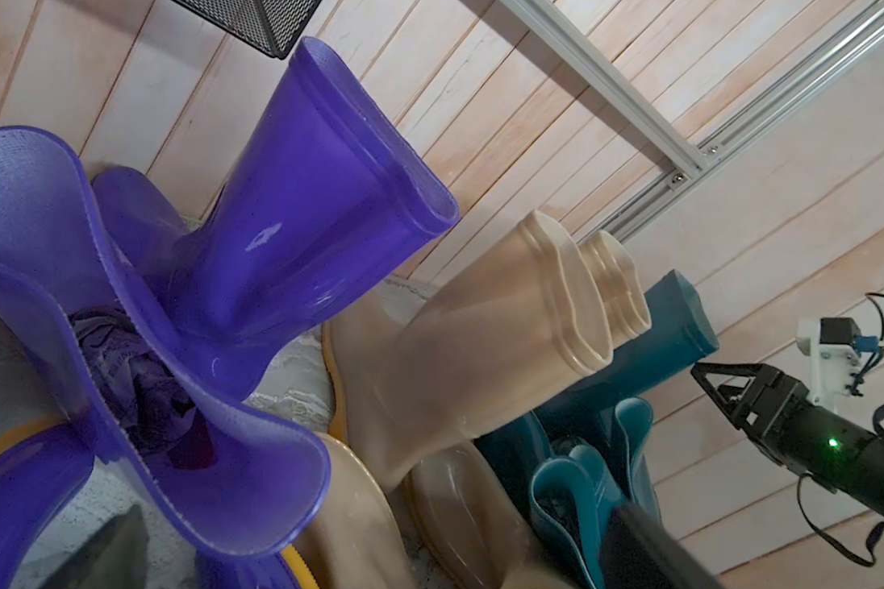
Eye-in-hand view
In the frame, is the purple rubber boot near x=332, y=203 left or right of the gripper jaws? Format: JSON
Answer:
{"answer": "left"}
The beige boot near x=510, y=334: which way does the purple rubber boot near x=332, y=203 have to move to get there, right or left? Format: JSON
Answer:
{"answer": "right"}
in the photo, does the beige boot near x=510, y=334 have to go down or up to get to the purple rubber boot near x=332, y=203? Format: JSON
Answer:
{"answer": "up"}
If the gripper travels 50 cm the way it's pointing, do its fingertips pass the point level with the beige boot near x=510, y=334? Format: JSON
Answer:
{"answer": true}
